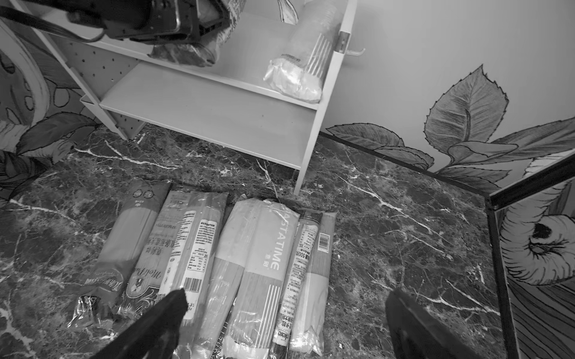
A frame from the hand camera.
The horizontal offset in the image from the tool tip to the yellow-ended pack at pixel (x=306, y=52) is 1.3 inches to the right.
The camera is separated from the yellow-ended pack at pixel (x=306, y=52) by 11.0 inches.
